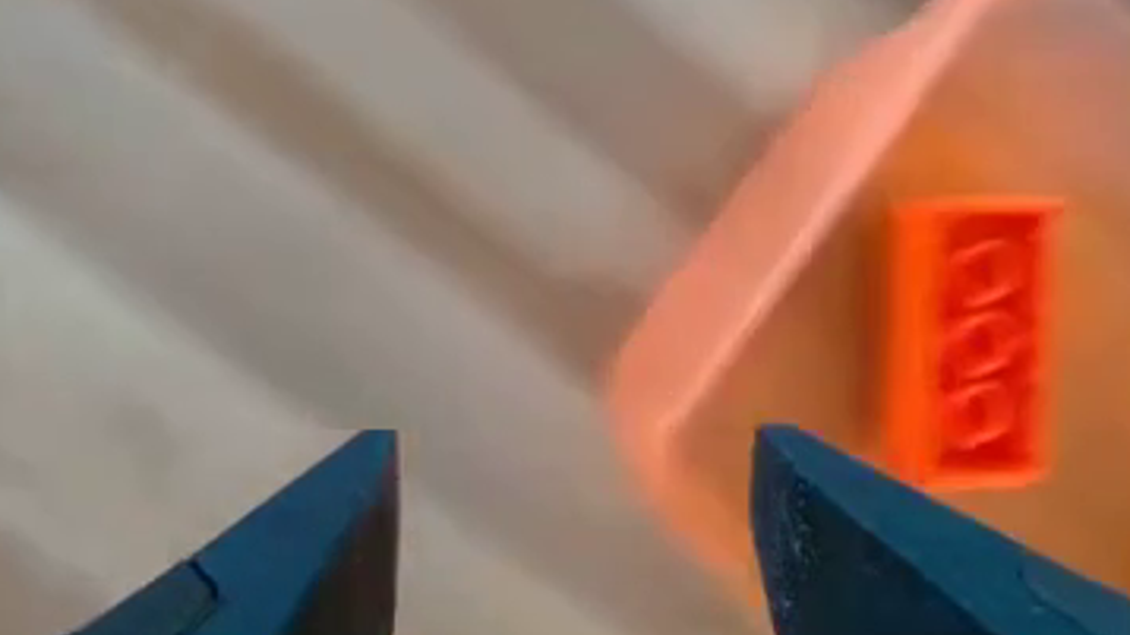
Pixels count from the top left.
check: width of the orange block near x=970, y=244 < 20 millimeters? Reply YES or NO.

NO.

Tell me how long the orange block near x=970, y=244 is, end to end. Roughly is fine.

Around 66 millimeters.

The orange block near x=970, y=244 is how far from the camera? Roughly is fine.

Around 231 millimeters.

